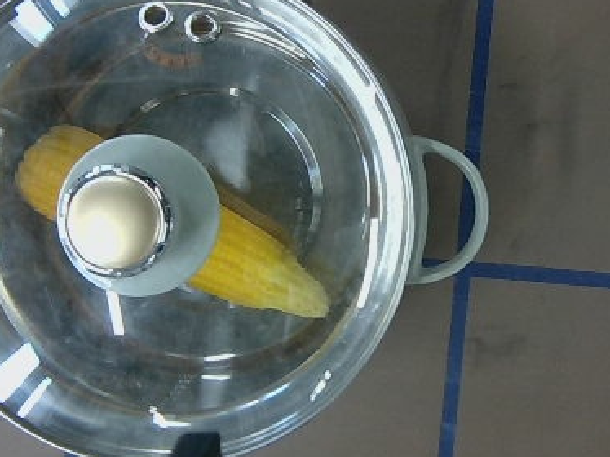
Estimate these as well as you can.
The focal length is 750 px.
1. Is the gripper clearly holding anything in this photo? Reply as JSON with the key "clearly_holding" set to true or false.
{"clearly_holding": false}
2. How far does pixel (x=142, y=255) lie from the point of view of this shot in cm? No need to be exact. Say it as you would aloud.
Thirty centimetres.
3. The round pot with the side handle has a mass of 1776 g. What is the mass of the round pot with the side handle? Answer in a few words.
1776 g
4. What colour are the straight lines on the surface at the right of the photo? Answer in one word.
Blue
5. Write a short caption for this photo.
Corn under a clear pot lid
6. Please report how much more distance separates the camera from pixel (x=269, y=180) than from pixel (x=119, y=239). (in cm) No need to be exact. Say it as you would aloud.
Thirteen centimetres.
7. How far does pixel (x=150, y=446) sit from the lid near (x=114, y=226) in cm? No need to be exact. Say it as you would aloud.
Thirteen centimetres.
